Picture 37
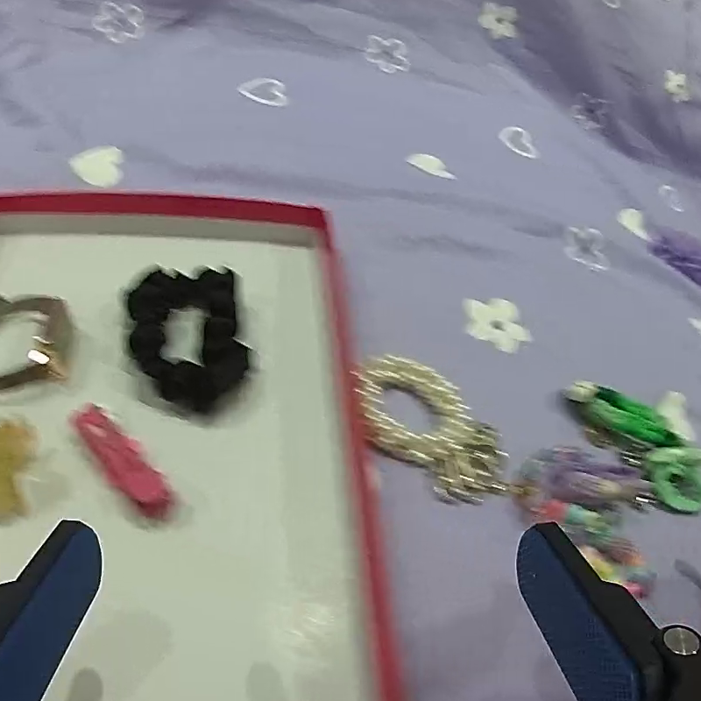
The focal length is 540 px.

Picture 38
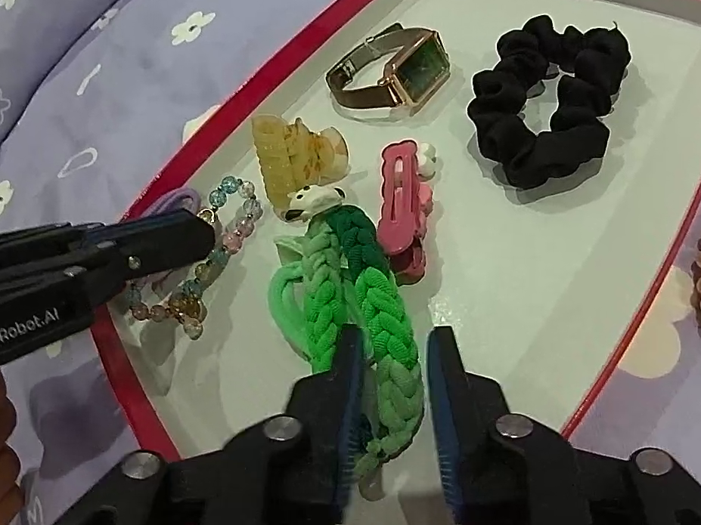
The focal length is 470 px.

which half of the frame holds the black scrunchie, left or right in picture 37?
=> left
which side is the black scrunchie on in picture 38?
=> right
